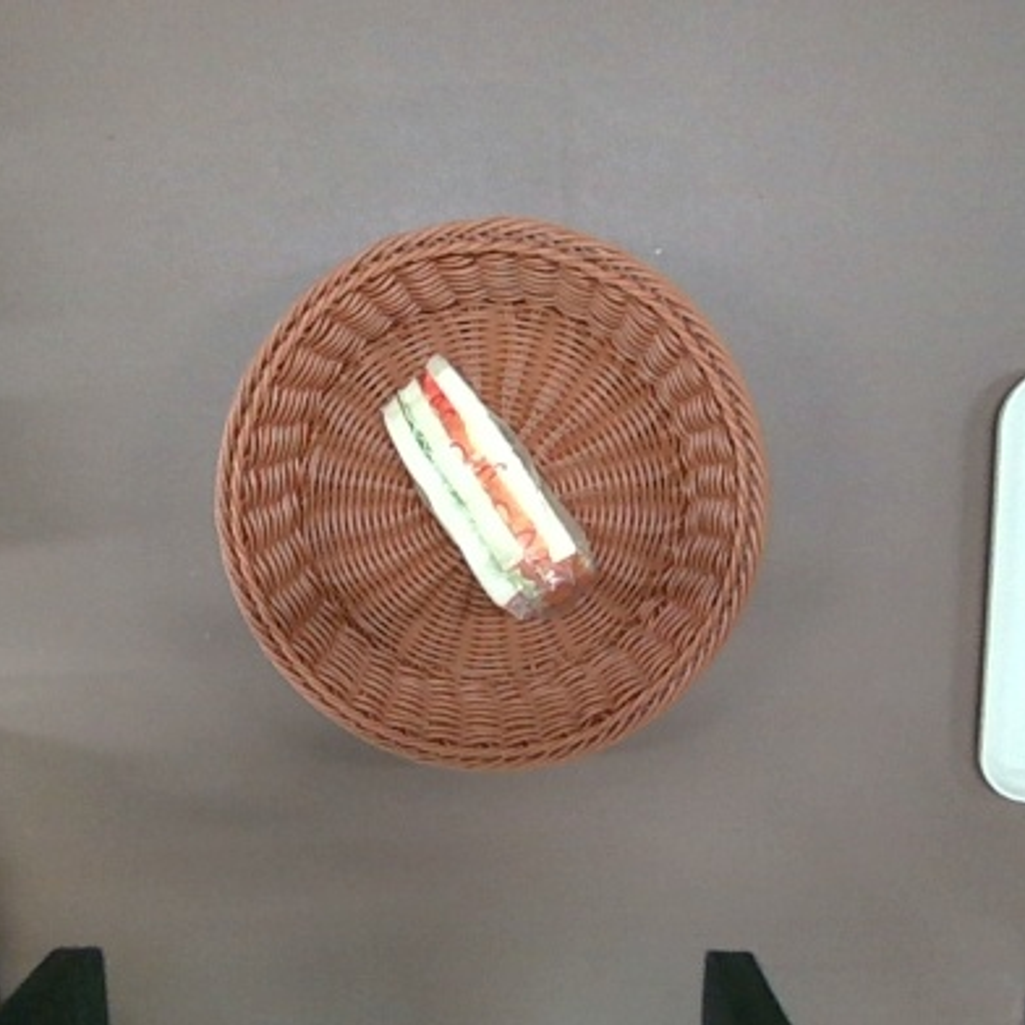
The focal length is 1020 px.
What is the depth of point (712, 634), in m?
0.56
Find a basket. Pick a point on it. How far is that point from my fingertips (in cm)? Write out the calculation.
Where the fingertips would meet: pixel (412, 966), depth ≈ 16.3 cm
Basket: pixel (330, 589), depth ≈ 59.5 cm
Forward = object depth − fingertip depth = 59.5 − 16.3 = 43.2 cm
Right of the fingertips ≈ -8.0 cm
Down from the fingertips ≈ -8.3 cm
Straight-line distance = √(forward² + right² + down²) = √(43.2² + (-8.0)² + (-8.3)²) = 44.7 cm
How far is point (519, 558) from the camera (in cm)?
47.4
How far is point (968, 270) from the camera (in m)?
0.56
